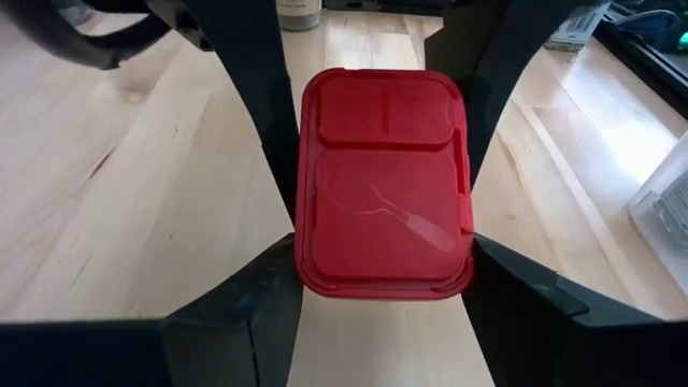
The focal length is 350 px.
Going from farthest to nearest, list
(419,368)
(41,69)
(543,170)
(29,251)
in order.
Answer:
(41,69) > (543,170) > (29,251) > (419,368)

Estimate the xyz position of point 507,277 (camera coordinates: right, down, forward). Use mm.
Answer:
(36, 18, 76)

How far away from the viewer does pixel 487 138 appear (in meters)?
0.108

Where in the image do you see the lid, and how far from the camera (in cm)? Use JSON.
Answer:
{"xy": [384, 176], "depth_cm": 8.9}

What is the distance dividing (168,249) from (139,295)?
0.091ft

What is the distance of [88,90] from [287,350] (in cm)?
31.0

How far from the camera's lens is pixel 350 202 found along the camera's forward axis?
0.087 meters

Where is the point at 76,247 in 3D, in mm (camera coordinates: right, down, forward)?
(-145, 28, 189)

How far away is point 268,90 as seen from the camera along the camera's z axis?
0.299 ft

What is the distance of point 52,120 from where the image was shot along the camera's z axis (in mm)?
259

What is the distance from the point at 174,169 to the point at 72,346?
218 millimetres

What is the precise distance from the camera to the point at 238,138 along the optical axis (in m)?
0.261

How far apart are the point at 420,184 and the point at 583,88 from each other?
0.362 meters

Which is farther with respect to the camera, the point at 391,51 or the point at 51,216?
the point at 391,51

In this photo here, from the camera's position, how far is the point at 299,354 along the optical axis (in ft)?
0.529

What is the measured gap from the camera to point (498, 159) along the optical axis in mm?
267

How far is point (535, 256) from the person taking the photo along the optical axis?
208mm

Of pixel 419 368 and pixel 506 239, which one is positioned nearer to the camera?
pixel 419 368
